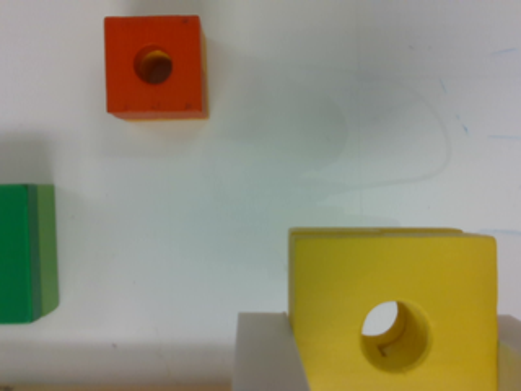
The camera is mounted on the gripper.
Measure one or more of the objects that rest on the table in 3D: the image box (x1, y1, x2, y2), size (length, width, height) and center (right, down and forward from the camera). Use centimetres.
orange cube: [104, 16, 208, 121]; [4.1, 4.1, 3.1]; [-4.4, -5.5, 22.6] cm

